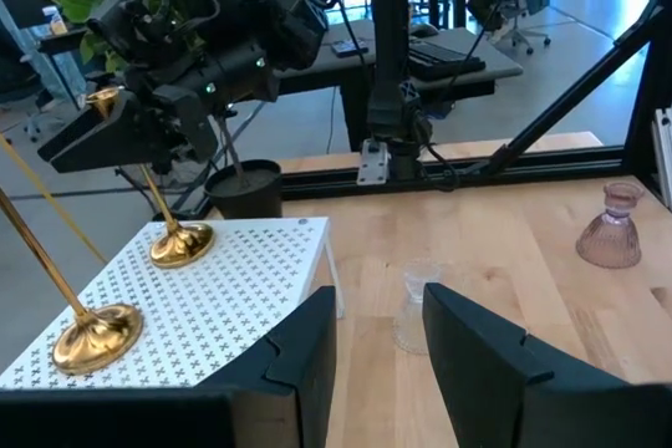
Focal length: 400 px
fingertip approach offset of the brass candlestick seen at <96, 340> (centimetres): 16
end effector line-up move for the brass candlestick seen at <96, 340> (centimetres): 19 left, then 13 down
